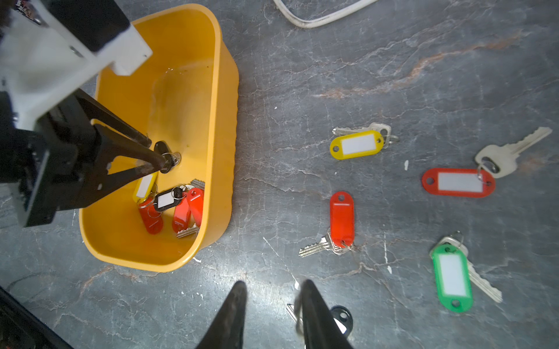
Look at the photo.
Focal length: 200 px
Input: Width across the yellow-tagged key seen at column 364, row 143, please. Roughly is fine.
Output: 0.02m
